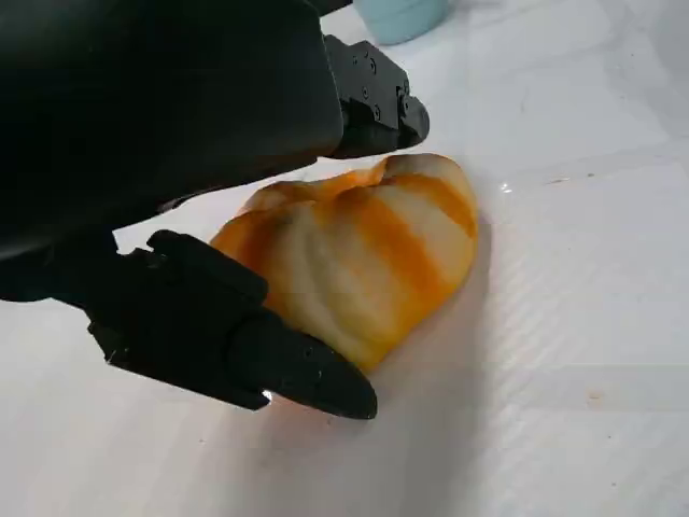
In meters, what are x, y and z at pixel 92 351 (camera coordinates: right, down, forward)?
(-0.141, 0.050, 0.229)

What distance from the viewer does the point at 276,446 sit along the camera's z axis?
140 millimetres

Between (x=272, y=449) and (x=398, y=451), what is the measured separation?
0.146 ft

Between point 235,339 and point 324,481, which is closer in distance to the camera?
point 235,339

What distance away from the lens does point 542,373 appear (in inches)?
4.64

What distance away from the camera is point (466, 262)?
14.5 cm

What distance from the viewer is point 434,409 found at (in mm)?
124

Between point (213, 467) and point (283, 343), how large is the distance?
73mm

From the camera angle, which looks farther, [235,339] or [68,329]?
[68,329]

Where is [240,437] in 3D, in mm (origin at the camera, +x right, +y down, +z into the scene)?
(-38, 63, 148)

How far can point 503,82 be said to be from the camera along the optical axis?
23.4 centimetres

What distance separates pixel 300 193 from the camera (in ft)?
0.502

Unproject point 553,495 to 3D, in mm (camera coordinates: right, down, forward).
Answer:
(48, 55, 98)

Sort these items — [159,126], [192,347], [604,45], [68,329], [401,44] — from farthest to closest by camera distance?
[401,44]
[68,329]
[604,45]
[192,347]
[159,126]

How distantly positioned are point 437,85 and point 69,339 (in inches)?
10.68

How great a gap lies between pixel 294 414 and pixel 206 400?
44 mm

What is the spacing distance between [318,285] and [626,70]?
181 mm

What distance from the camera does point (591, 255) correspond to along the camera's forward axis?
13.6 centimetres

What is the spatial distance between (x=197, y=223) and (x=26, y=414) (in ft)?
0.461

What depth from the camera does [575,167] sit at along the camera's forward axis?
0.166 m

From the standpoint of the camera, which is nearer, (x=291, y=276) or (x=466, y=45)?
(x=291, y=276)

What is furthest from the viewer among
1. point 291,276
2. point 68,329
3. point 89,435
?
point 68,329

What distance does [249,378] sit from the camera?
0.097 meters
